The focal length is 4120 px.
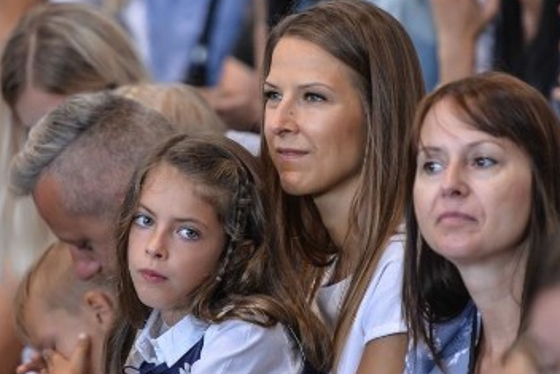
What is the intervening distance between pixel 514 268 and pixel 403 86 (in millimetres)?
930

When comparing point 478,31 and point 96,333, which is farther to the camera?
point 478,31

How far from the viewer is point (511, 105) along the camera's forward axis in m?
5.83

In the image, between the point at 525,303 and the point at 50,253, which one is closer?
the point at 525,303

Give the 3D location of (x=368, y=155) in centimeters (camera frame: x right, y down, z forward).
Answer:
(14, -5, 669)

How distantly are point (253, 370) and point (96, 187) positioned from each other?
74cm

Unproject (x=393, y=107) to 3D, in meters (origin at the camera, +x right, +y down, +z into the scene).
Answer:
(0.19, -0.13, 6.71)

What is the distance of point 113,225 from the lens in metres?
7.01

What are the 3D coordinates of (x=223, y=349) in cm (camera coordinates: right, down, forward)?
(-9, 25, 629)

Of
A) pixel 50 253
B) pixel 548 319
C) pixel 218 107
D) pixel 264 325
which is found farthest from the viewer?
pixel 218 107

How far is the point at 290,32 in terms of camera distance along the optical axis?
6864 mm

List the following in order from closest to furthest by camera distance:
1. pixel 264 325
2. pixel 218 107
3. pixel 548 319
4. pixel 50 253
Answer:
pixel 548 319, pixel 264 325, pixel 50 253, pixel 218 107

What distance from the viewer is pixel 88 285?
734 cm

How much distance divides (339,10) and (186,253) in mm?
627

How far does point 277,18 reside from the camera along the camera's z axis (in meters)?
9.24

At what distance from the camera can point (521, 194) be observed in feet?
19.0

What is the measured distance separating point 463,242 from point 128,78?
105 inches

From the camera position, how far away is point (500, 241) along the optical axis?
18.9 ft

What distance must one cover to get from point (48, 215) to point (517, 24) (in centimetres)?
233

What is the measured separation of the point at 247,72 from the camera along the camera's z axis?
9.60 m

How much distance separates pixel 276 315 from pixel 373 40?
1.95 ft

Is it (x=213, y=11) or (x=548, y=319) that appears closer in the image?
(x=548, y=319)

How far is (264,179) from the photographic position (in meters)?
6.73
